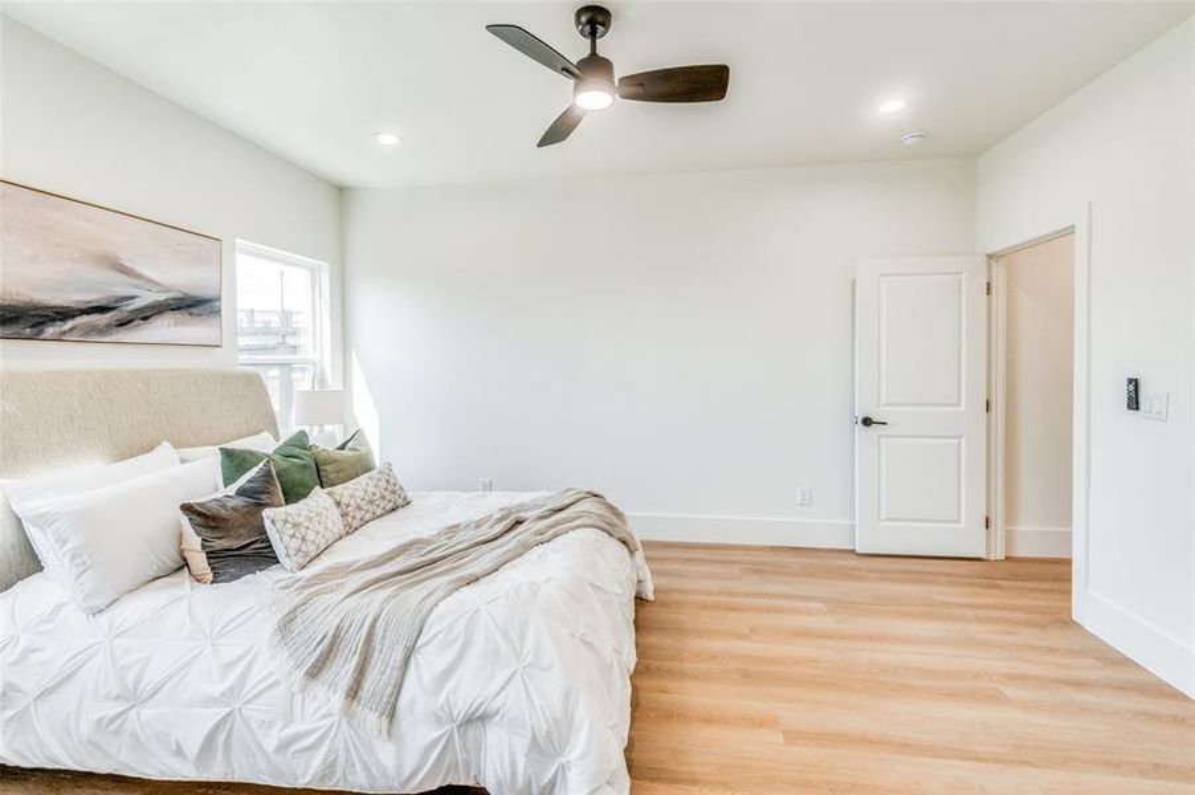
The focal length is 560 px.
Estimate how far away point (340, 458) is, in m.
2.682
